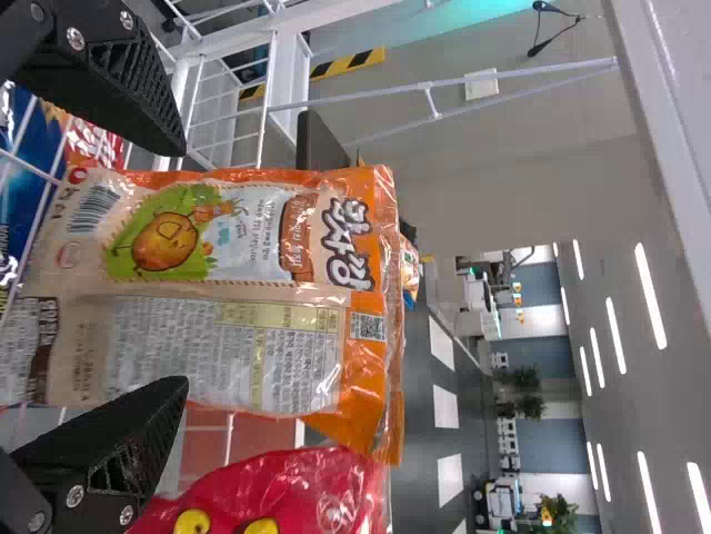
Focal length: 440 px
Q: If you measured straight from the surface at (x=647, y=134) to the surface at (x=643, y=71) with a ruler, what would you get?
(A) 76 millimetres (B) 39 millimetres
A: B
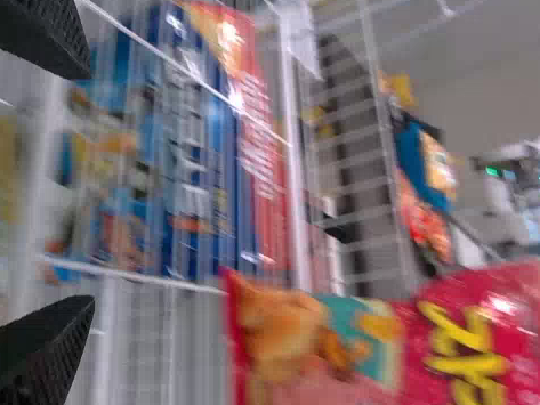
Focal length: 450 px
Q: If you measured straight from the surface at (x=385, y=388) to the surface at (x=216, y=159) with a ruler, what would you get?
(A) 1745 millimetres (B) 895 millimetres (C) 236 millimetres (D) 459 millimetres
A: C
